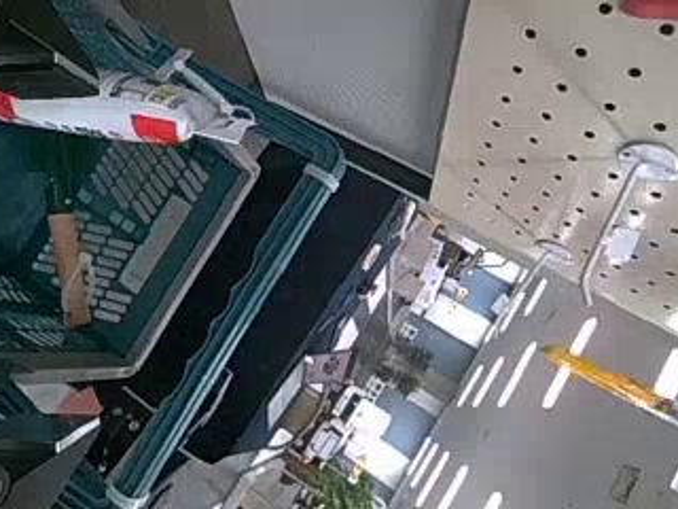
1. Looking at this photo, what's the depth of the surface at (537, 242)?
roughly 18.2in
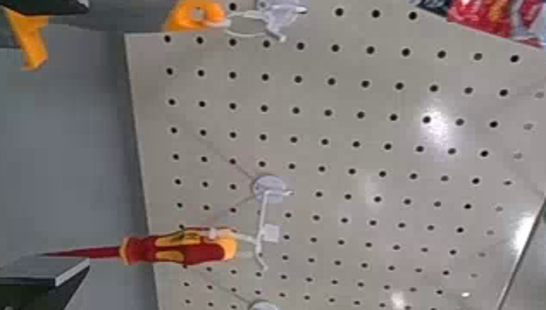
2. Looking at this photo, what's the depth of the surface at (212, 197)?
roughly 15.4in
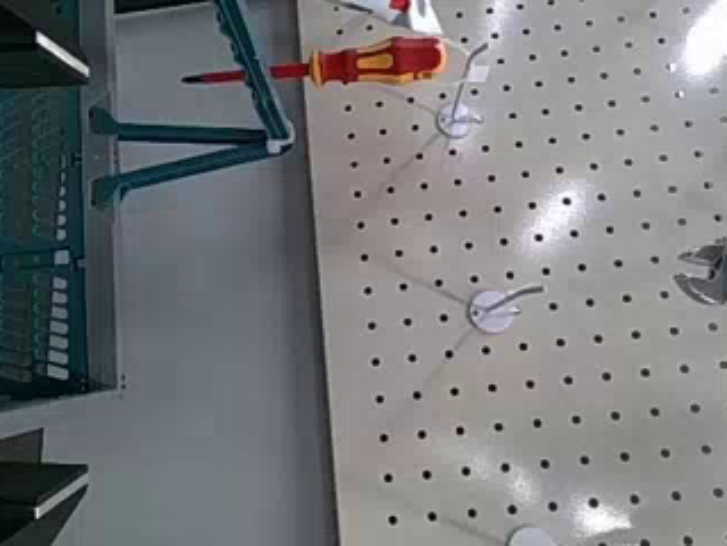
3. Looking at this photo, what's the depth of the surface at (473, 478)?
roughly 14.5in
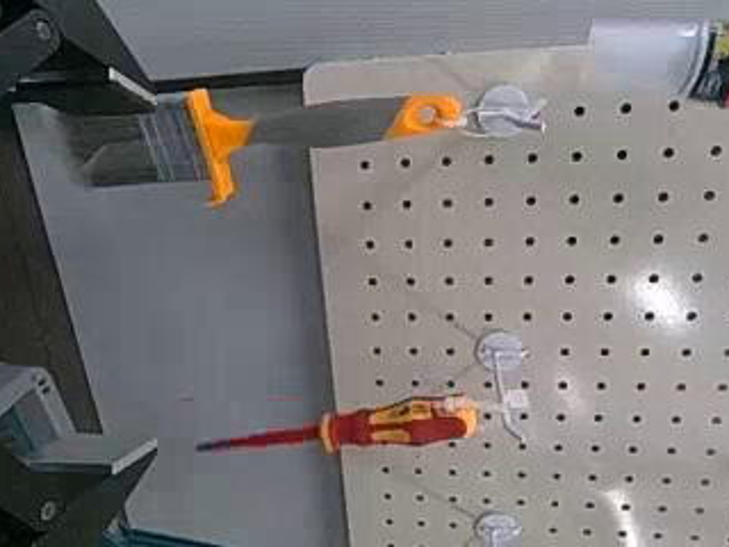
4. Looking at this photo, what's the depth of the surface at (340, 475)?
roughly 18.8in
